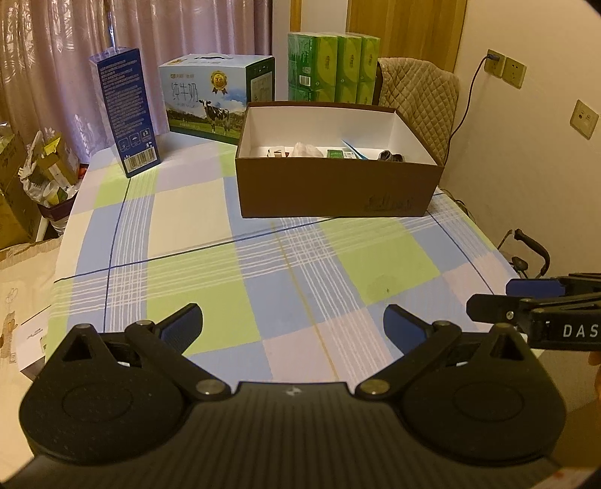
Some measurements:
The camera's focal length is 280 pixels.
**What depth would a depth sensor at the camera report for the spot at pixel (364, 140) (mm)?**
634

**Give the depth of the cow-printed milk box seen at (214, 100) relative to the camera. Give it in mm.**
577

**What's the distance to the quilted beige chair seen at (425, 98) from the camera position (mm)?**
826

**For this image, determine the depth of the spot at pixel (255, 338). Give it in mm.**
335

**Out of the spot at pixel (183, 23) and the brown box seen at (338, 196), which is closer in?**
brown box seen at (338, 196)

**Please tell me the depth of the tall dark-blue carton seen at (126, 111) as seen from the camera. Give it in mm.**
456

